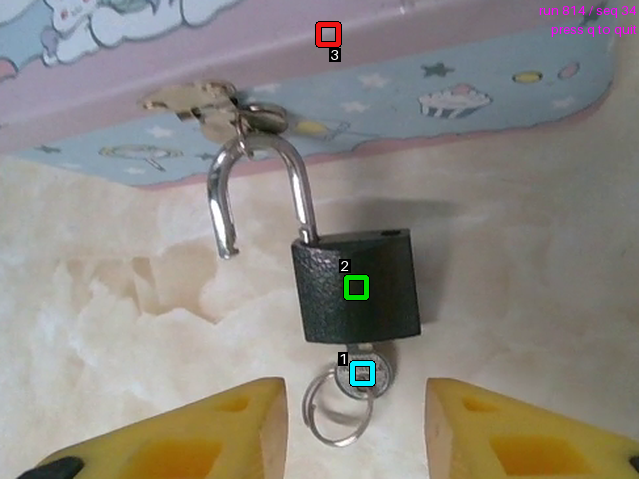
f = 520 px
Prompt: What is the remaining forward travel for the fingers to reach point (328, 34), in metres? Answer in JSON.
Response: {"estimate_m": 0.019}

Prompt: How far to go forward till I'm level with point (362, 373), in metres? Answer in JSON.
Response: {"estimate_m": 0.040}

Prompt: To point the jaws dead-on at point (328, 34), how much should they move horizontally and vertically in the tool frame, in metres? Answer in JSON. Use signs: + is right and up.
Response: {"right_m": -0.005, "up_m": 0.061}

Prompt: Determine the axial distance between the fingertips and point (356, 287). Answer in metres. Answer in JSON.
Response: {"estimate_m": 0.041}

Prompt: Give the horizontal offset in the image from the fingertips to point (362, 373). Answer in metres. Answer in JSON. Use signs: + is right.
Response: {"right_m": 0.002}

